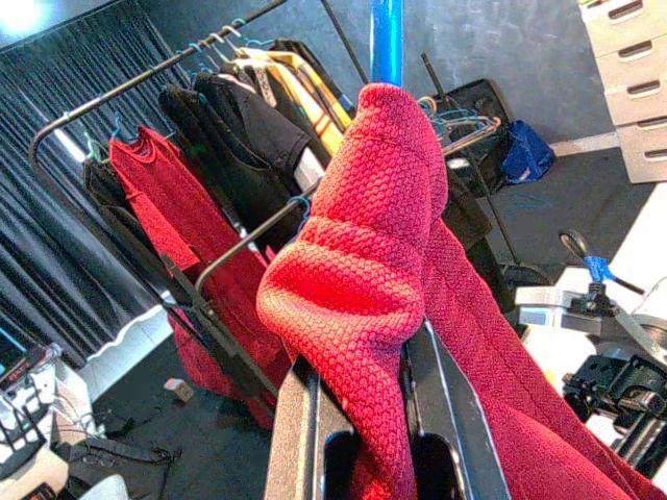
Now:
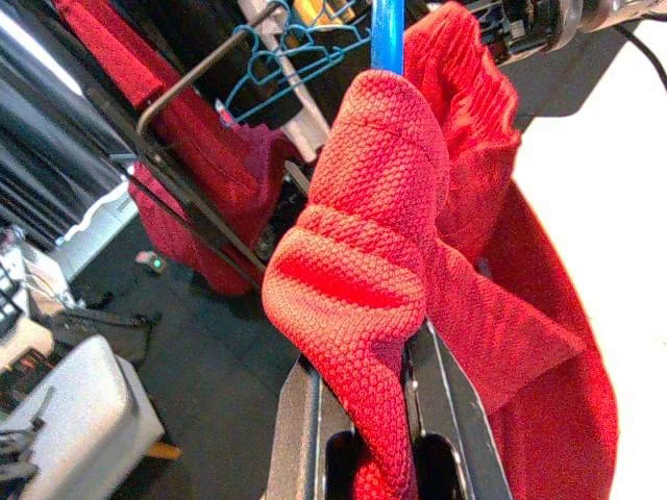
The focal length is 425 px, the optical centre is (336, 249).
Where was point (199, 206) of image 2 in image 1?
[243, 358]
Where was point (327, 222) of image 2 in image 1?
moved
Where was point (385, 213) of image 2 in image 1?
moved
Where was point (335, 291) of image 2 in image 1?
moved
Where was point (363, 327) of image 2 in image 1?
moved
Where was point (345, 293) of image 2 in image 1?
moved
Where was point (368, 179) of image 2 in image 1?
moved
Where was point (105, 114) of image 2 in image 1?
[169, 269]
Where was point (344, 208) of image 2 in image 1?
moved
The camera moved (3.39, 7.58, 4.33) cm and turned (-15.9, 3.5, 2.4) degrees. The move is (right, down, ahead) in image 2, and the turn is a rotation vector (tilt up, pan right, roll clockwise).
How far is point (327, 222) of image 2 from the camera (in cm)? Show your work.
Match in image 1: it moved, so can't triangulate
Estimated depth ≈ 7.8 cm
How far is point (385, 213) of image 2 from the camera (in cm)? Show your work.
Match in image 1: it moved, so can't triangulate
Estimated depth ≈ 7.8 cm
